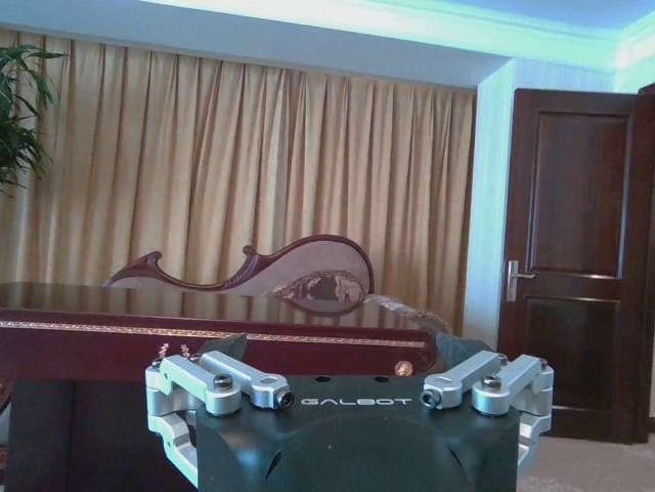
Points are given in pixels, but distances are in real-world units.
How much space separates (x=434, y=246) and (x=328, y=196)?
3.190 feet

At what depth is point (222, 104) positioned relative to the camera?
3.03 metres

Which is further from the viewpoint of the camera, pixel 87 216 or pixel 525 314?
pixel 87 216

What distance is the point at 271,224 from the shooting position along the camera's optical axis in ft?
9.91

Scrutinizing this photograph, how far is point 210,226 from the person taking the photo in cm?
301.6

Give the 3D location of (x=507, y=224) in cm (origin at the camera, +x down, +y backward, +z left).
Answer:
(-14.0, -236.4, -108.7)

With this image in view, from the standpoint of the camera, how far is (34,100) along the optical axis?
9.201ft

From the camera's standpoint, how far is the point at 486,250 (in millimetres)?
2615

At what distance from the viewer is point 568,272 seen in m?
2.32

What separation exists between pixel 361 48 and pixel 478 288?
68.52 inches

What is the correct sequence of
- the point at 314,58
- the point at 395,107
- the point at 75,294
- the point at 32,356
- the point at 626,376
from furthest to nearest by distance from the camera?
the point at 395,107 > the point at 314,58 > the point at 626,376 > the point at 75,294 > the point at 32,356

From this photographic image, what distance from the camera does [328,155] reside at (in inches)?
124.76

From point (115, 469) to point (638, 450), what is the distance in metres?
2.62

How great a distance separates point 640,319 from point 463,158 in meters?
1.69

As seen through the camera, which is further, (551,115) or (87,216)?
(87,216)

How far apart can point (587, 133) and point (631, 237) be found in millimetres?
652

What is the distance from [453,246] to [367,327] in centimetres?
254.8

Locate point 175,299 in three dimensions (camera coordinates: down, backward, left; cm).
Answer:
(14.3, -112.0, 41.4)

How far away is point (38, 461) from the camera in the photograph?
1.25 meters

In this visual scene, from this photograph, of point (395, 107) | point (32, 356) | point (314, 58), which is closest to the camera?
point (32, 356)

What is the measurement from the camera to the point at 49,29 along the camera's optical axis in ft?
8.89

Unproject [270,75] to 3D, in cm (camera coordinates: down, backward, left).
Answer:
(-133.2, -306.9, 40.5)

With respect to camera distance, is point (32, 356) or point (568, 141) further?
point (568, 141)
